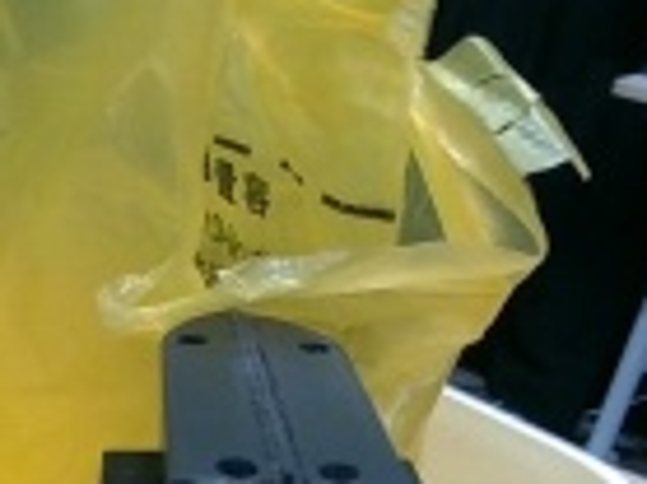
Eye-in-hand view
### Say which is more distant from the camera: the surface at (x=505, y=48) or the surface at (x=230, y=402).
the surface at (x=505, y=48)

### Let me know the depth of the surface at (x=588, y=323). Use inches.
79.0 in

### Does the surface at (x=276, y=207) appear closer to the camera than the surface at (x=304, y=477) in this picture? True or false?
false

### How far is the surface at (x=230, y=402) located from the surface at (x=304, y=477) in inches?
0.6 in

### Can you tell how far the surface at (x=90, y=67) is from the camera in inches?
5.0 in

